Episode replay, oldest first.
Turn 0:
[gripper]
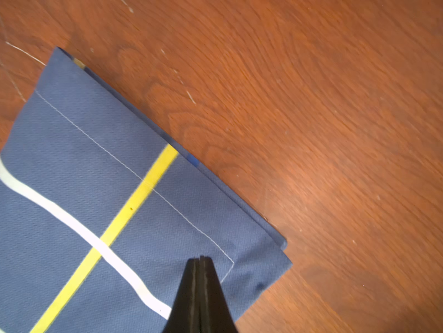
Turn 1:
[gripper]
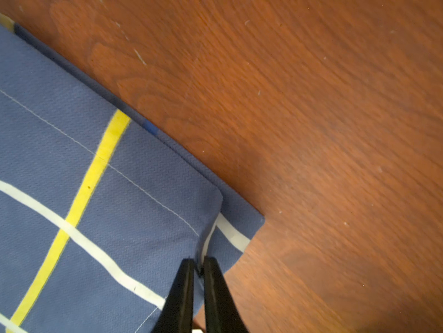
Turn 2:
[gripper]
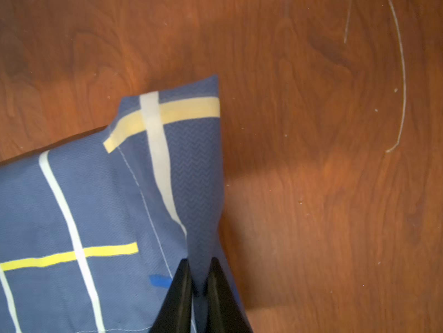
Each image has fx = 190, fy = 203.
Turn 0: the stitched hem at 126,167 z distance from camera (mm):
134
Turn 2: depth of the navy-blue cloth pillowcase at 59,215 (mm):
155
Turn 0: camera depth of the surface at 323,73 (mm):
130
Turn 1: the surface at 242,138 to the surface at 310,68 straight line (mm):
46
